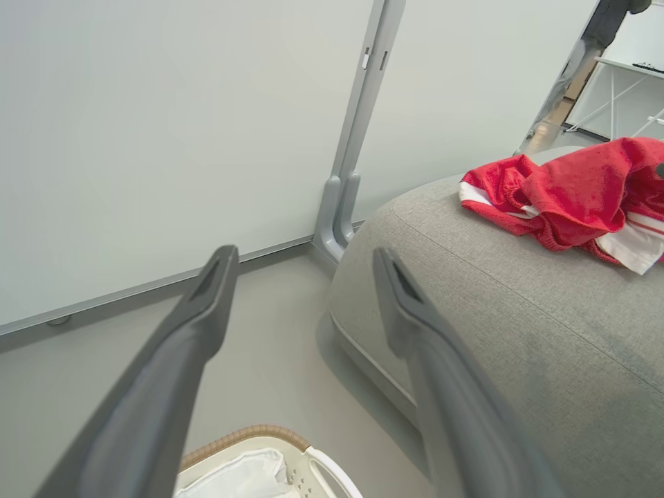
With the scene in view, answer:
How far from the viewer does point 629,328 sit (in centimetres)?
36.5

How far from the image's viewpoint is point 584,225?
0.39 m

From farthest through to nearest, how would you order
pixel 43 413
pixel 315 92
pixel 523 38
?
pixel 523 38, pixel 315 92, pixel 43 413

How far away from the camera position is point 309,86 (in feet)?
1.91

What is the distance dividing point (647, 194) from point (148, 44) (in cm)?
61.2

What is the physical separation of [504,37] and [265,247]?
2.706ft

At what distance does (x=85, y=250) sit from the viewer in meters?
0.47

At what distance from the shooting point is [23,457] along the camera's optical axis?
1.292ft

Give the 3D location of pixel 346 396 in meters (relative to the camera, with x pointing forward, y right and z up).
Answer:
(0.601, 0.026, -0.256)

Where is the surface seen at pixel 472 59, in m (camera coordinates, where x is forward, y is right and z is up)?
(0.856, 0.353, 0.475)

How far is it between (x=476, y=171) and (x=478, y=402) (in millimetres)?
469

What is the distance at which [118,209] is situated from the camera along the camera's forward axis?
473 millimetres

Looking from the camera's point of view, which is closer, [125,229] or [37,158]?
[37,158]

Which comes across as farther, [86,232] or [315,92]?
[315,92]

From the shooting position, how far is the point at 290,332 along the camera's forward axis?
2.227 ft

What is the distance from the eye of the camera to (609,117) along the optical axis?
361.5cm

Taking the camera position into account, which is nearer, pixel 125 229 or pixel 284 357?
pixel 125 229

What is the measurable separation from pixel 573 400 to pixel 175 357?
420 mm

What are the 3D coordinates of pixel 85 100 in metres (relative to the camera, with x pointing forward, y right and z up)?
(0.368, -0.294, 0.179)

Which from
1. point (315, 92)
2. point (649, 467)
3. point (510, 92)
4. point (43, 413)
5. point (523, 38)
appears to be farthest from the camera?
point (510, 92)

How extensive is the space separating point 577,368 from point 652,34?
4450mm

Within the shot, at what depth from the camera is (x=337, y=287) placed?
560 millimetres

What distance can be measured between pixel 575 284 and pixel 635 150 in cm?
15.6
